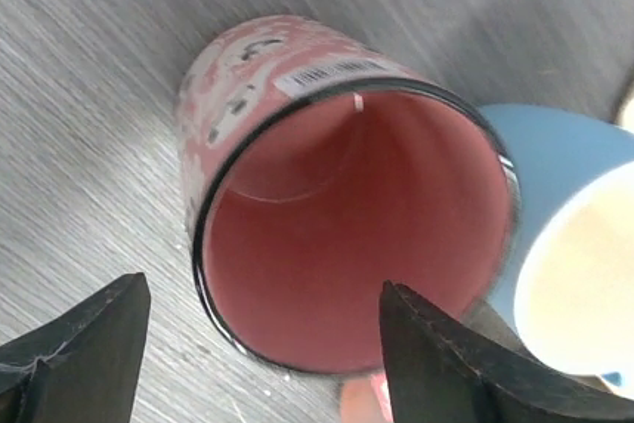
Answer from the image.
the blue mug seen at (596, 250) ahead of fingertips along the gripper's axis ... 0.041m
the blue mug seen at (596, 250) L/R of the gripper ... right
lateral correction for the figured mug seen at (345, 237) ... 0.030m right
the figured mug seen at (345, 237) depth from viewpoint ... 0.223m
